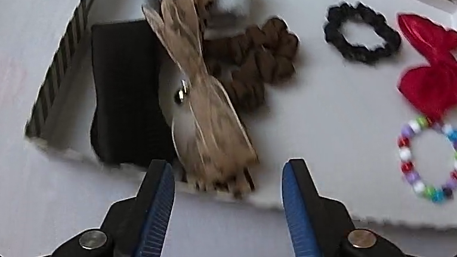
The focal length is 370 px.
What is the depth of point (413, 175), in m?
0.234
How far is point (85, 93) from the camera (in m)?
0.234
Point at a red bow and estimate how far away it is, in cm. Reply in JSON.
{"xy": [445, 83], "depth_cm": 25.7}
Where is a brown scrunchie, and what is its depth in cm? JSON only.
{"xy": [263, 53], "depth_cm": 24.5}
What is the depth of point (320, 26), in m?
0.290
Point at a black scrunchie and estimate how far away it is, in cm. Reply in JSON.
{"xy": [340, 13], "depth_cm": 28.8}
